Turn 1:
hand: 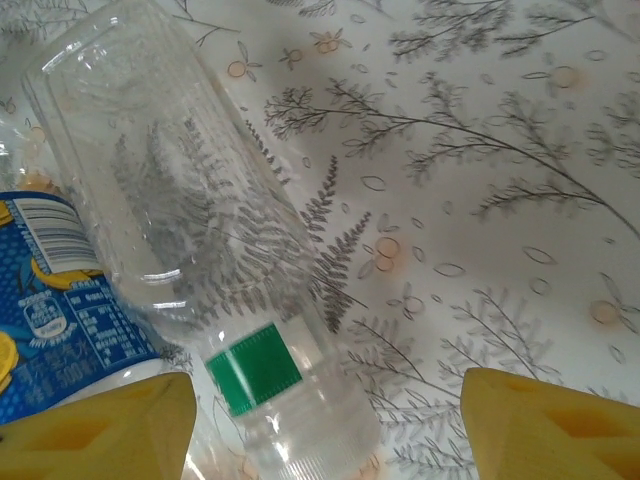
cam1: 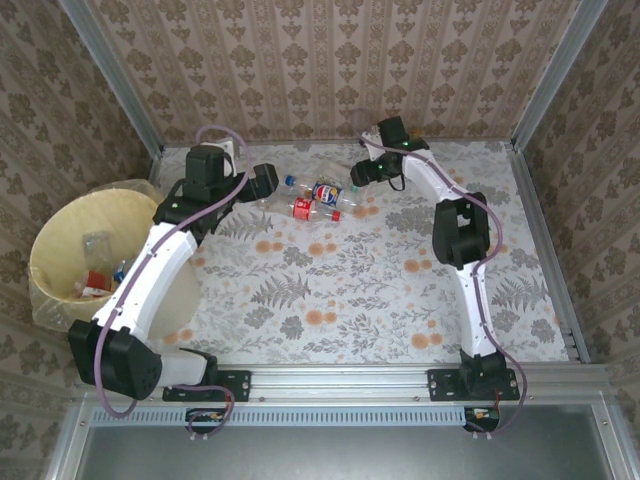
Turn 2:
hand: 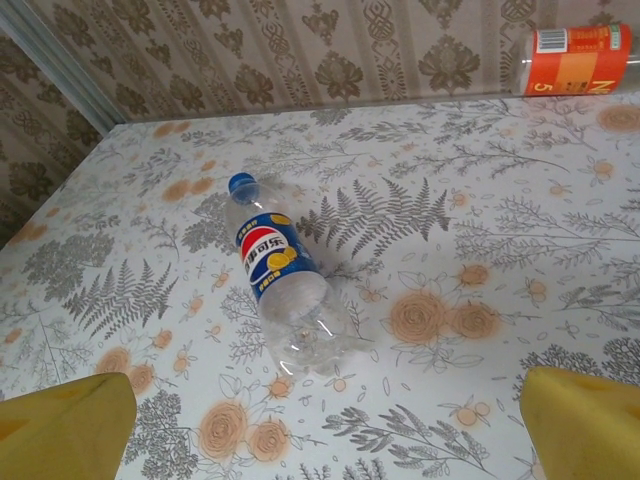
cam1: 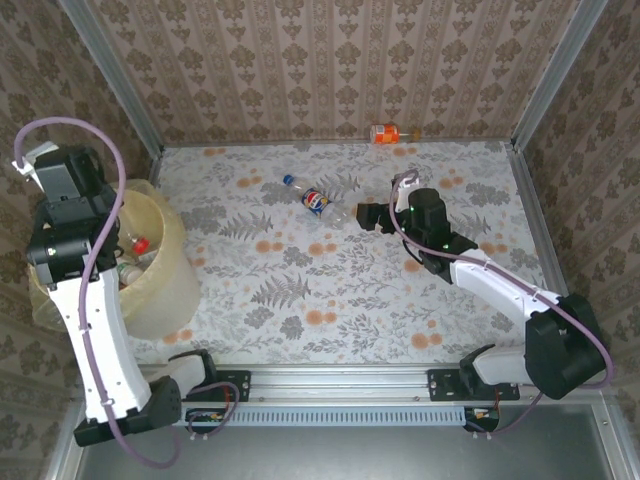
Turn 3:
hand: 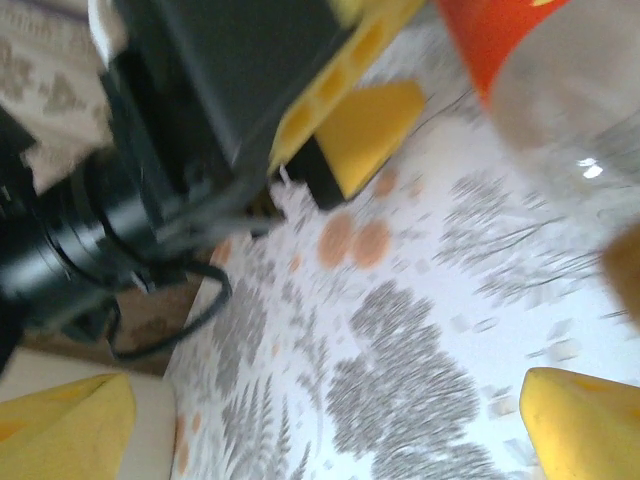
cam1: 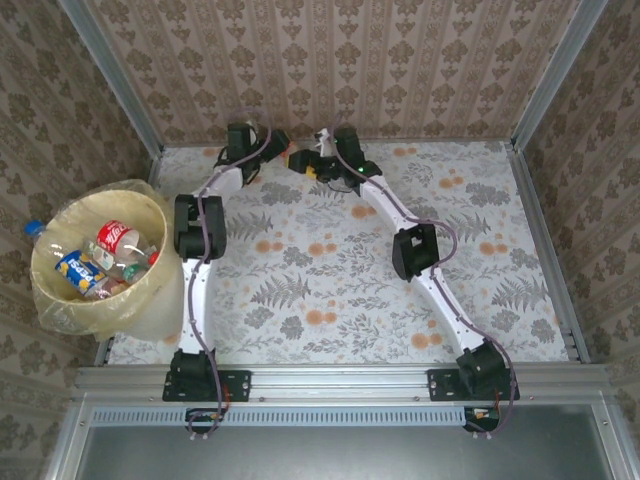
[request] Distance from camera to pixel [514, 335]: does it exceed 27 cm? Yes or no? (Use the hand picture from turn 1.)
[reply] no
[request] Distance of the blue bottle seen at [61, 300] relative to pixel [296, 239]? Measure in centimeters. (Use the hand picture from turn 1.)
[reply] 8.5 cm
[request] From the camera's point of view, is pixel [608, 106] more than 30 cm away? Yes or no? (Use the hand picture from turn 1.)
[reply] no
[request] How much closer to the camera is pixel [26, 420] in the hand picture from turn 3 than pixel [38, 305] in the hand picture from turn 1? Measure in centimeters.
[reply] 5.2 cm
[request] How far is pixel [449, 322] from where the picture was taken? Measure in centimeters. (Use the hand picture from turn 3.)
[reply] 16.6 cm
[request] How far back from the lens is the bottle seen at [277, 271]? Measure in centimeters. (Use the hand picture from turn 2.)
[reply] 29.5 cm
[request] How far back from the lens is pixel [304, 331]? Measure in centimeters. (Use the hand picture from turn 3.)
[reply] 26.4 cm
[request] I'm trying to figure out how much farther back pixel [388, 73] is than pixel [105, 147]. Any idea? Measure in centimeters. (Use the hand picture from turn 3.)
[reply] 13.2 cm
